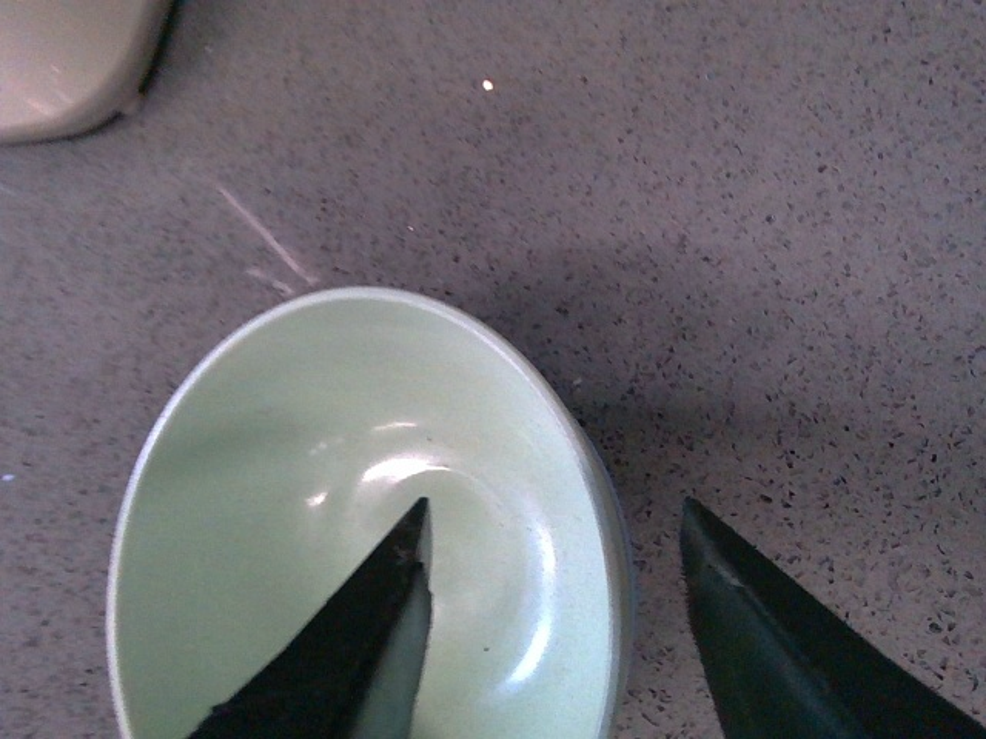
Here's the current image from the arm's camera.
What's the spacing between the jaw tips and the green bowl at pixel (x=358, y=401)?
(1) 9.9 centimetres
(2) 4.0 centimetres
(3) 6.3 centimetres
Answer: (1)
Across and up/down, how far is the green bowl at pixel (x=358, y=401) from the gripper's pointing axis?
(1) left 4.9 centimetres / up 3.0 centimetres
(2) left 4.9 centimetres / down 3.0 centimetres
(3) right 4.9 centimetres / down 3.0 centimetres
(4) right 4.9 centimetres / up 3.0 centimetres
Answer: (2)
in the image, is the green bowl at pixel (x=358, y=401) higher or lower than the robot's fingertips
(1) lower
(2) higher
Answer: (2)
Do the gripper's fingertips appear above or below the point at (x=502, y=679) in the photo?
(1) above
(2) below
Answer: (1)
